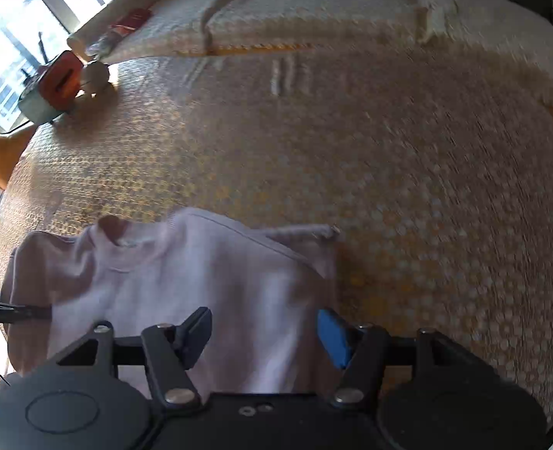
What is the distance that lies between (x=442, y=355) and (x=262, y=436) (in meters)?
0.066

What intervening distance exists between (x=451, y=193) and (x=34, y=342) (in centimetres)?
55.1

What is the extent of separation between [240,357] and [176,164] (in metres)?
0.278

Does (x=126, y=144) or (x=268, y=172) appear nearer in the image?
(x=268, y=172)

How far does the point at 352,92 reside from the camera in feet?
1.181

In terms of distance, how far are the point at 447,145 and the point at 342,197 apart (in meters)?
0.155

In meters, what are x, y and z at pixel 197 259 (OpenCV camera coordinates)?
(-0.070, 0.030, 0.243)

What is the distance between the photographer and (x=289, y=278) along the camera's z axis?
21.4 cm

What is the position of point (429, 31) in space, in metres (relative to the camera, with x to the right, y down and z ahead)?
(0.376, -0.482, 0.511)

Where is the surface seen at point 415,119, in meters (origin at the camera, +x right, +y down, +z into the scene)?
(0.178, -0.137, 0.318)

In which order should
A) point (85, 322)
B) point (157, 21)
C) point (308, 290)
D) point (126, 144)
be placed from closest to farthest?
point (308, 290) < point (85, 322) < point (126, 144) < point (157, 21)

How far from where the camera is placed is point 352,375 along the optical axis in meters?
0.064

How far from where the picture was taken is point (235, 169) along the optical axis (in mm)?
347

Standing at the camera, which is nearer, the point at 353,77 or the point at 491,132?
the point at 491,132

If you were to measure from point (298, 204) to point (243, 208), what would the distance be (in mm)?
62

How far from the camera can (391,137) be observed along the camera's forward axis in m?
0.314

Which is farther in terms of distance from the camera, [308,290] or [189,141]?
[189,141]

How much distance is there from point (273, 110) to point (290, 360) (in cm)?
31.6

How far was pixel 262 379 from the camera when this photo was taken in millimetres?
195

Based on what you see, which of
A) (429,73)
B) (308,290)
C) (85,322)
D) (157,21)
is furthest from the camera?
(157,21)

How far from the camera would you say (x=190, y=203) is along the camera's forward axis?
34.2 centimetres

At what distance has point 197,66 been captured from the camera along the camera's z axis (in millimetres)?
488

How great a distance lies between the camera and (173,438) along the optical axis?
40 mm
